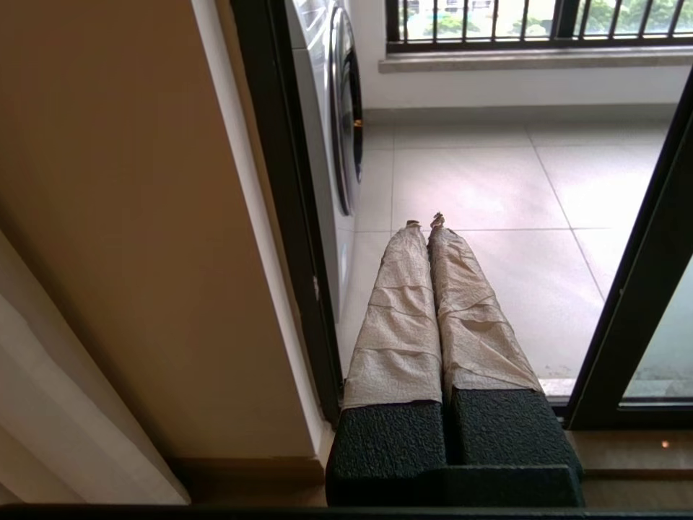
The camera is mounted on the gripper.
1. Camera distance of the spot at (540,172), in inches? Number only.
69.2
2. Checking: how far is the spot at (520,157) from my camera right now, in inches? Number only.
72.7
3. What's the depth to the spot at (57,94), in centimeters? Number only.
39.1
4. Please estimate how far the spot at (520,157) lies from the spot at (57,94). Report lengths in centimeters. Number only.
175.4
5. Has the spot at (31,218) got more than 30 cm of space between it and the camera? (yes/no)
Yes.
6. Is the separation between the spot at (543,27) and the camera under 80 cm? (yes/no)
No.
